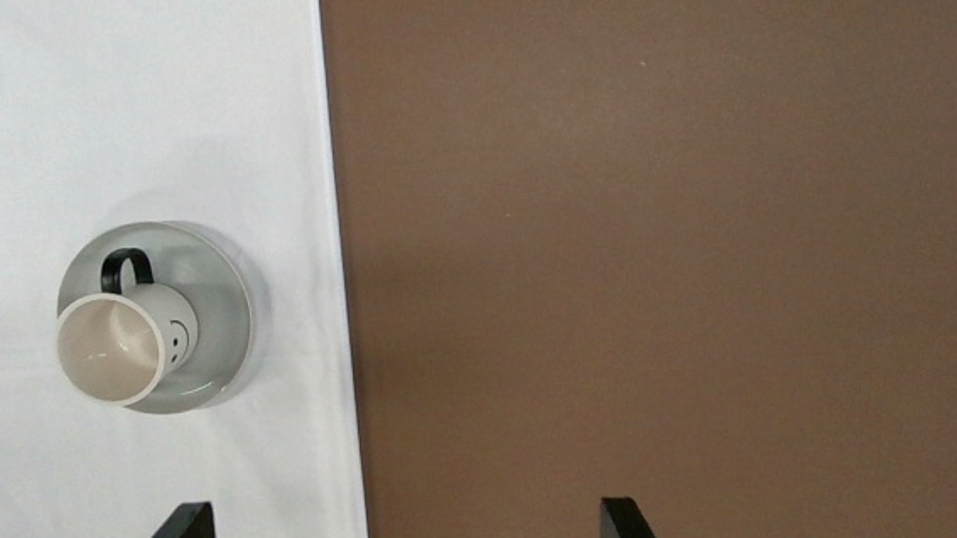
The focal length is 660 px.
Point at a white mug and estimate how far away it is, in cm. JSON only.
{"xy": [122, 339], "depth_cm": 61.5}
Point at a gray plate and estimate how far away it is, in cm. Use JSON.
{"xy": [189, 263], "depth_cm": 60.8}
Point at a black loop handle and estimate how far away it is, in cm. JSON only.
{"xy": [115, 262], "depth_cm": 54.4}
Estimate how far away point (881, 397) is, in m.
0.612
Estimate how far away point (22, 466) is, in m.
0.649
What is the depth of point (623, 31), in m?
0.571
